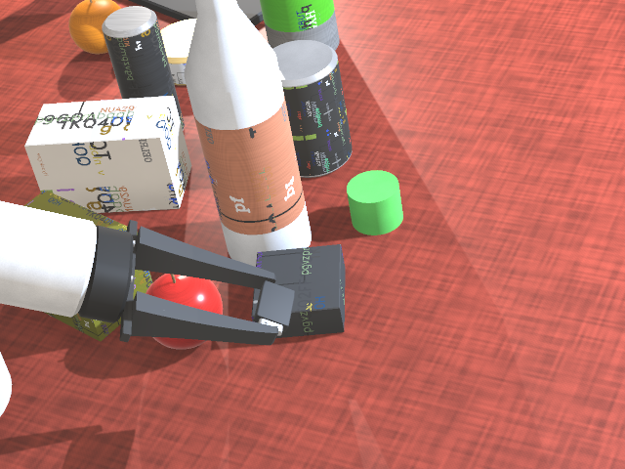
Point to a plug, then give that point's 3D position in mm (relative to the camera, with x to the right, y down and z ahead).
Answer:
[274,306], at (-27, 52, 960)

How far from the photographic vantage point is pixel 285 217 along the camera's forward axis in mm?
1129

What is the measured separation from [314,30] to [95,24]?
0.246 m

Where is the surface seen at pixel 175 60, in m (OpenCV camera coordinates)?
(-0.143, -0.181, 1.383)

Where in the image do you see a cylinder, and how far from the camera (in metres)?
(375, 202), 1.146 metres

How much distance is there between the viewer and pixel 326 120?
1.209m

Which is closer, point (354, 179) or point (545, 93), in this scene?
point (354, 179)

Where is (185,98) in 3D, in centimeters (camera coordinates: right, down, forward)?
(-13.3, -14.2, 138.6)

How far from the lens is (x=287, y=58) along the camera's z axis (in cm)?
120.8

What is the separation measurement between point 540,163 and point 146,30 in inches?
15.20

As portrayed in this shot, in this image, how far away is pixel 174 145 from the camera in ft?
4.046

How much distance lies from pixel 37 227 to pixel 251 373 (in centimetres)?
24.8

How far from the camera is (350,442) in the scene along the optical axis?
99.1 cm

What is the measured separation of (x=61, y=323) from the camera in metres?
1.142

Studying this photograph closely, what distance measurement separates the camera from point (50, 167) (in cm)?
122.5

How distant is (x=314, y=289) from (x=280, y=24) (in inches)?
15.50

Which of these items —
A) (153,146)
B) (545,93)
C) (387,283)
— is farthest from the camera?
(545,93)

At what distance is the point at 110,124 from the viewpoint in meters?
1.216
